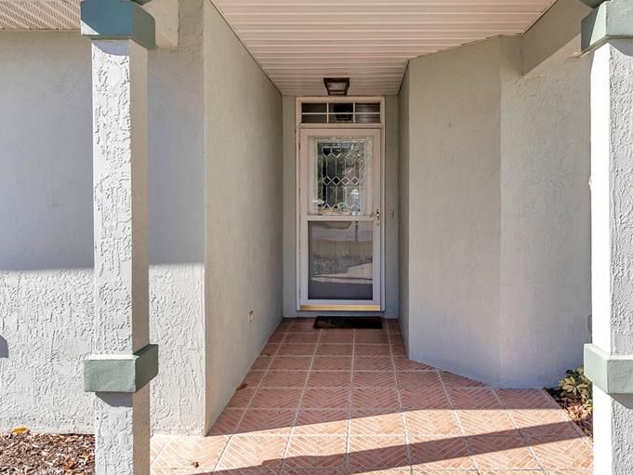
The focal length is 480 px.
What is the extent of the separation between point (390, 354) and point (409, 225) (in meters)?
1.41

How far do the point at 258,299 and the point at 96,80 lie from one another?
300 centimetres

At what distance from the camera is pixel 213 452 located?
336 cm

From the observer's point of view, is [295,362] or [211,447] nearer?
[211,447]

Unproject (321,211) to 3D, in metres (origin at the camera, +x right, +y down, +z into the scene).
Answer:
(0.08, -0.37, 6.74)

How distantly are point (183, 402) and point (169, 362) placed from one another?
0.30 meters

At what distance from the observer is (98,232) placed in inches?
107

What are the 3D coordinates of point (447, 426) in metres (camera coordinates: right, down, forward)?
(0.99, 1.40, 3.53)

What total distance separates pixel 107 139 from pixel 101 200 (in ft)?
1.07

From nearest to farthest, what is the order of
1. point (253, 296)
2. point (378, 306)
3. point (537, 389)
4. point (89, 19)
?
point (89, 19), point (537, 389), point (253, 296), point (378, 306)

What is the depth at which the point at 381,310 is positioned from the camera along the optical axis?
21.9 feet

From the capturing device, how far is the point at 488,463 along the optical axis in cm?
303

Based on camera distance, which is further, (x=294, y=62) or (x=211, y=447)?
(x=294, y=62)

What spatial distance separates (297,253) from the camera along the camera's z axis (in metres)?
6.75

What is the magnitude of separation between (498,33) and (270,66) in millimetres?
2383

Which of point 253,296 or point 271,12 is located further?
point 253,296

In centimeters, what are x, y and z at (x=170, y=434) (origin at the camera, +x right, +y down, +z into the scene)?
(-103, 141, 363)

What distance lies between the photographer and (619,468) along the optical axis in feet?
7.92

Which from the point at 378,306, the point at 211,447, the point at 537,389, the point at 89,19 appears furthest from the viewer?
the point at 378,306

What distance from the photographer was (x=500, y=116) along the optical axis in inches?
159

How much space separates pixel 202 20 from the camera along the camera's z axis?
342 centimetres

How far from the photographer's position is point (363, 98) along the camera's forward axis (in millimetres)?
6427

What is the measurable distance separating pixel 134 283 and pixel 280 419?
1.72 metres
